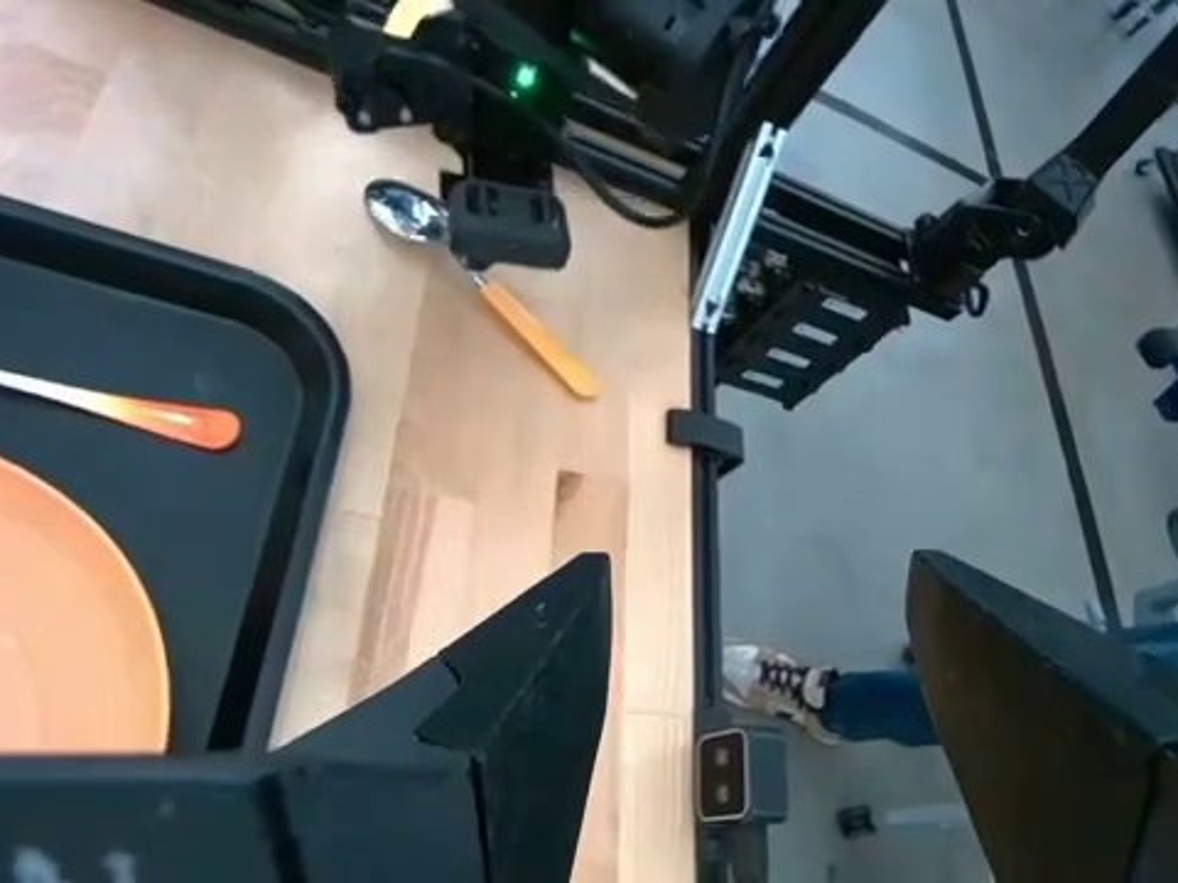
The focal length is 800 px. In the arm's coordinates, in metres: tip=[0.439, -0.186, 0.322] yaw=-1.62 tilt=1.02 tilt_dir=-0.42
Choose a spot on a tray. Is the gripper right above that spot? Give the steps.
Tray: pixel (42, 295)
Where the gripper would land: (347, 836)
Offset right in the picture ≈ -0.189 m
Offset up in the picture ≈ 0.222 m
Picture right, in the arm's axes = (cos(yaw), sin(yaw)) = (cos(-1.62), sin(-1.62)) = (-0.049, -0.999)
Picture up, in the arm's axes = (-sin(yaw), cos(yaw)) = (0.999, -0.049)
Move = offset right × picture right + offset up × picture up = -0.189 × (-0.049, -0.999) + 0.222 × (0.999, -0.049) = (0.231, 0.178) m
Target = tip + move = (0.439, -0.186) + (0.231, 0.178) = (0.670, -0.008) m
Length of the move = √(0.231² + 0.178²) = 0.292 m
Lined up (within 0.02 m)? 0.292 ≥ 0.02, so no
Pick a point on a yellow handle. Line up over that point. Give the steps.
Yellow handle: pixel (568, 366)
Where the gripper would land: (347, 836)
Offset right in the picture ≈ 0.073 m
Offset up in the picture ≈ 0.275 m
Picture right, in the arm's axes = (cos(yaw), sin(yaw)) = (cos(-1.62), sin(-1.62)) = (-0.049, -0.999)
Picture up, in the arm's axes = (-sin(yaw), cos(yaw)) = (0.999, -0.049)
Move = offset right × picture right + offset up × picture up = 0.073 × (-0.049, -0.999) + 0.275 × (0.999, -0.049) = (0.271, -0.086) m
Target = tip + move = (0.439, -0.186) + (0.271, -0.086) = (0.710, -0.272) m
Length of the move = √(0.271² + (-0.086)²) = 0.284 m
Lined up already (within 0.02 m)? 0.284 ≥ 0.02, so no
